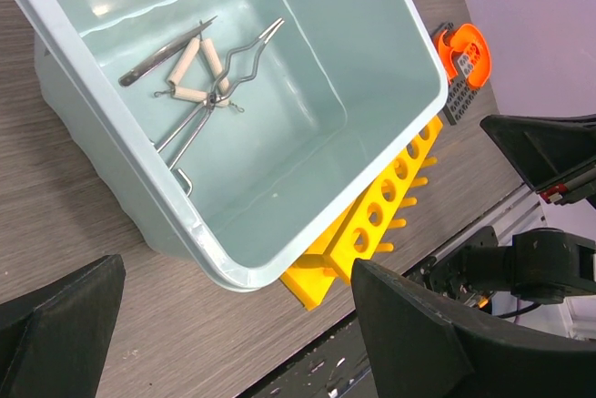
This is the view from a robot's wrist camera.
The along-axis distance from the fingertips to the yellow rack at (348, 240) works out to 4in.
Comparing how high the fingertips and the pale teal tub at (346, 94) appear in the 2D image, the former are lower.
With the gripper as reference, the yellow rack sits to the right.
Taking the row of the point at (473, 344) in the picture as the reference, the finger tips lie above it.
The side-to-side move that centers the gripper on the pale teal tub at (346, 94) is 4in to the right.
